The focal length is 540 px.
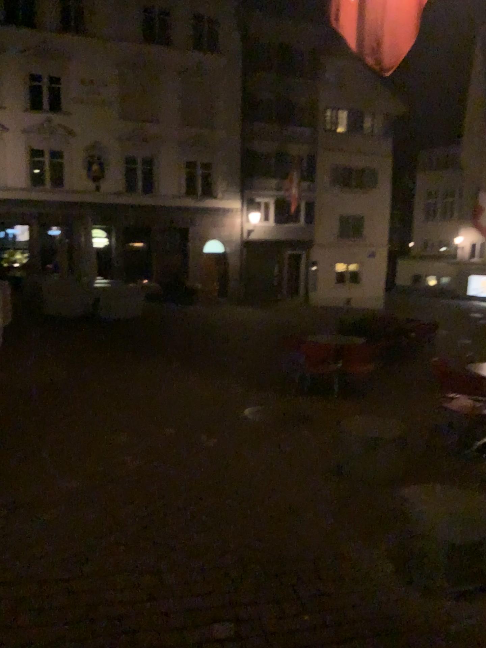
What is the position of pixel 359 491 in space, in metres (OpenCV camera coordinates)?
(0.84, 1.24, 3.86)

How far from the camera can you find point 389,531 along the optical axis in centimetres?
327

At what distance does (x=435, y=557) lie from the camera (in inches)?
106

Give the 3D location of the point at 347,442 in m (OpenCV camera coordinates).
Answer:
(0.95, 1.15, 4.93)

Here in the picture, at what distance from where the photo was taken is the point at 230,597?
8.42 ft

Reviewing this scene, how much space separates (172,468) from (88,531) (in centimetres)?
111

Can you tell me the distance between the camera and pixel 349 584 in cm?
273

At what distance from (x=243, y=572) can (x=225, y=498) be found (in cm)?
87

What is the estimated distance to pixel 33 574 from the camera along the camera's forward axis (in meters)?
2.63

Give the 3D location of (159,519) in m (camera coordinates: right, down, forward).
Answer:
(-0.50, 1.22, 3.28)

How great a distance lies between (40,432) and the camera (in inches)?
182

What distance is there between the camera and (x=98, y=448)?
4.41 m

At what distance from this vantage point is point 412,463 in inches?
170

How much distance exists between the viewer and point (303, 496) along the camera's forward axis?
12.4ft
